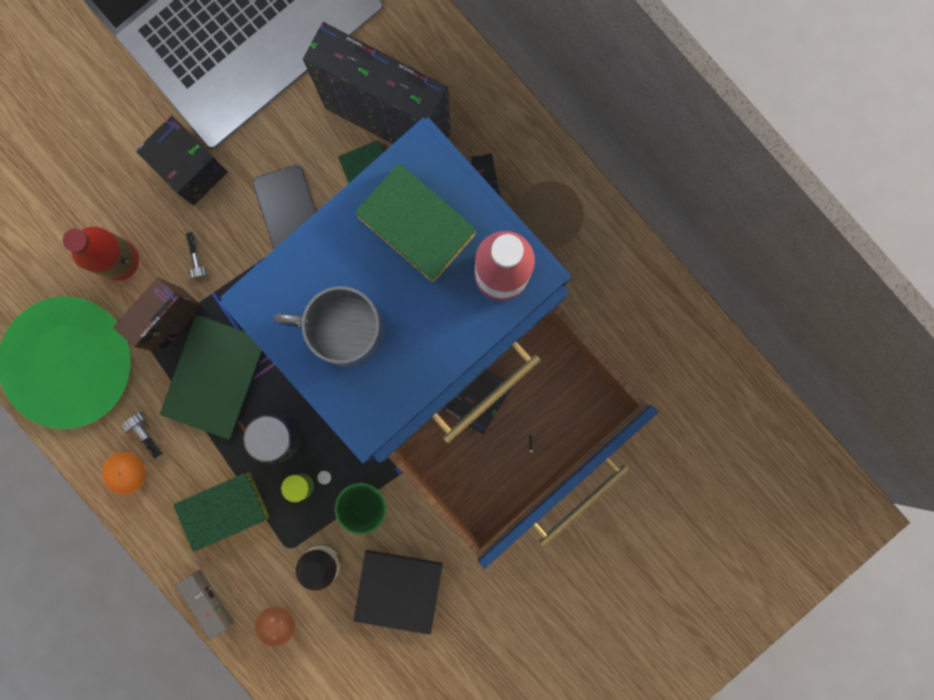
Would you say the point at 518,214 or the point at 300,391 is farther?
the point at 518,214

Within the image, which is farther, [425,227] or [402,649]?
[402,649]

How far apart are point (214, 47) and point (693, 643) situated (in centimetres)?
108.5

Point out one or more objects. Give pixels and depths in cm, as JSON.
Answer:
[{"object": "cup", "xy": [360, 509], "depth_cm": 204.1}, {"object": "coaster", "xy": [551, 212], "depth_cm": 206.1}]

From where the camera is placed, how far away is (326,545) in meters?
2.04

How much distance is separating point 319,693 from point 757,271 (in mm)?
843

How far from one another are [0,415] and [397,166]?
1.44m

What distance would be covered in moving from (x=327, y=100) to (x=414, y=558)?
65.0 centimetres

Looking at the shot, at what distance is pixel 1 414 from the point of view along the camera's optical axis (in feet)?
8.94

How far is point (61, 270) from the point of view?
2061mm

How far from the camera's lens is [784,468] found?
2049mm

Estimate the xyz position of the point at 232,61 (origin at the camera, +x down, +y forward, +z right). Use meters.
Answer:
(-0.412, 2.063, -0.336)

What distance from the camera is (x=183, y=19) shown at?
206.5 cm

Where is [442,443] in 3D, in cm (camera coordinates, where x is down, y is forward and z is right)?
(12.2, 188.9, -3.2)

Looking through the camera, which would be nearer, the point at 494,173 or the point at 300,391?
the point at 300,391

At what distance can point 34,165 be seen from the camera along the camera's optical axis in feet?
6.79

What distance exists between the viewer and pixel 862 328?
5.470ft

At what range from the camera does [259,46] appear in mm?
2064
